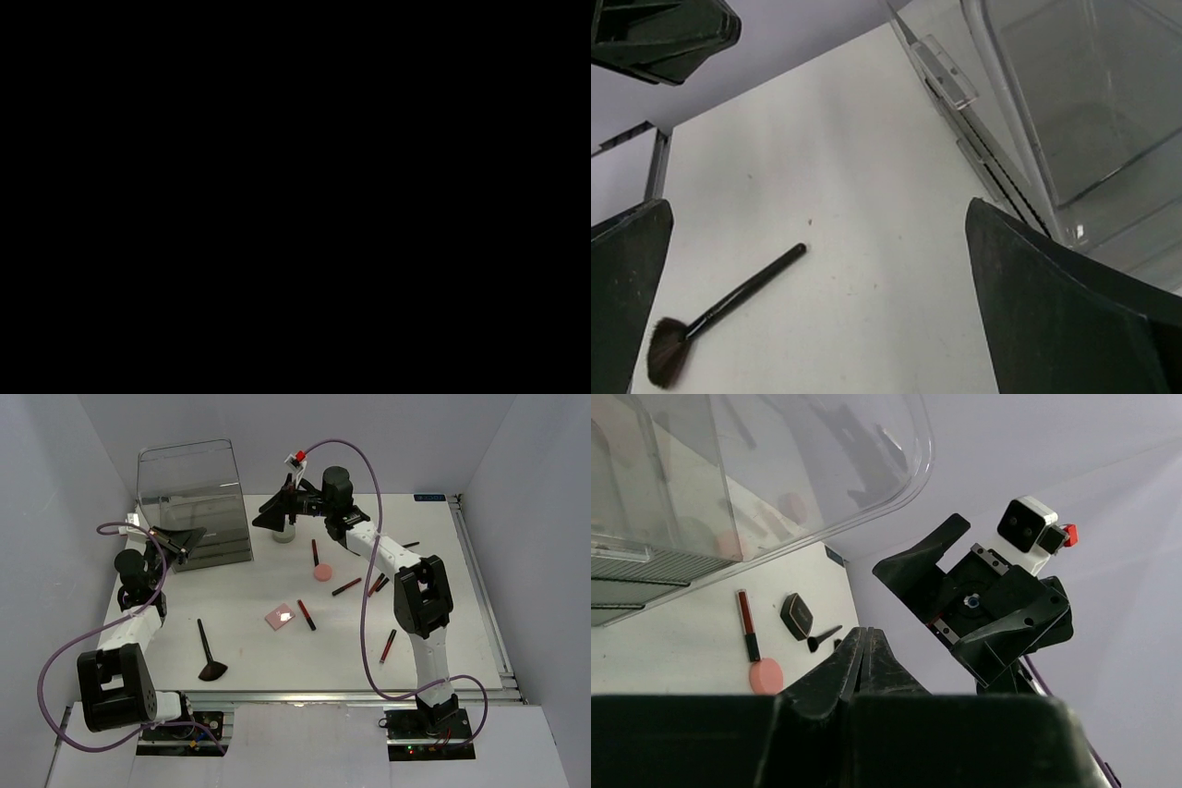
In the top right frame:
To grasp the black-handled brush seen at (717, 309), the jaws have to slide left.
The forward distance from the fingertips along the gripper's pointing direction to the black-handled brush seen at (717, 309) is 114 mm.
